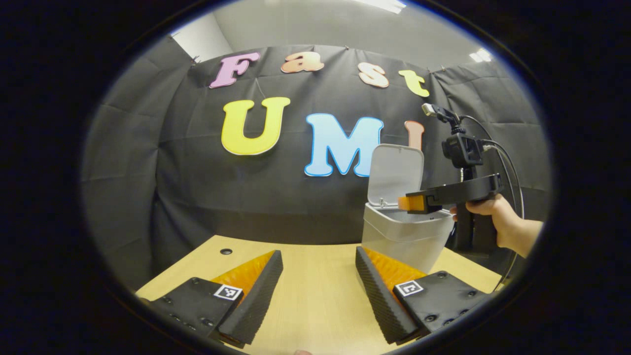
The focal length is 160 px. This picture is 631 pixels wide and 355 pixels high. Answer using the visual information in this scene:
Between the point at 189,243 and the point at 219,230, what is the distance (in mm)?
288

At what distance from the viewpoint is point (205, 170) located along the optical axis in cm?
64.8

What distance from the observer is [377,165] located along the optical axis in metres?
0.453

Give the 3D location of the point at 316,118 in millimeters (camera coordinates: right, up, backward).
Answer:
(11, 355, -699)

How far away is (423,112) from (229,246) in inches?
58.34

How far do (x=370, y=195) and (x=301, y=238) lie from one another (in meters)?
0.465

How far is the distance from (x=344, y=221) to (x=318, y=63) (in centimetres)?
105.3

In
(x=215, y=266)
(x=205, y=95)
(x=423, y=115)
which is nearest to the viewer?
(x=215, y=266)

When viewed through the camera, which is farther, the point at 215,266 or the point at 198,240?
the point at 198,240

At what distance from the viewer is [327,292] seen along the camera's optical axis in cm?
35.5

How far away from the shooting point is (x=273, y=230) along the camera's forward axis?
28.60 inches

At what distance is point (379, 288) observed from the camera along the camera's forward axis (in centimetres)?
7.2

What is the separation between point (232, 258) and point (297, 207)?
0.402 m

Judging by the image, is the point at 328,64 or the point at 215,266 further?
the point at 328,64

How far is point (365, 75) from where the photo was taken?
2.381ft

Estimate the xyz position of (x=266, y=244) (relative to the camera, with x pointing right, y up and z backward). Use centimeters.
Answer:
(-23.1, -33.9, -68.8)

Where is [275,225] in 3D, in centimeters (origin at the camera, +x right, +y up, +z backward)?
(-18.5, -23.4, -72.5)

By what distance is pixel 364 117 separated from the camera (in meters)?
0.743

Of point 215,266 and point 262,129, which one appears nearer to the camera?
point 215,266

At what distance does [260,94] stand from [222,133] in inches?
11.82

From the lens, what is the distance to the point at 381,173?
0.458 metres

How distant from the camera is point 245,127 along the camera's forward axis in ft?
2.187

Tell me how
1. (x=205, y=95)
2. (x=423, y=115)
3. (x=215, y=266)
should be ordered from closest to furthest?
1. (x=215, y=266)
2. (x=205, y=95)
3. (x=423, y=115)
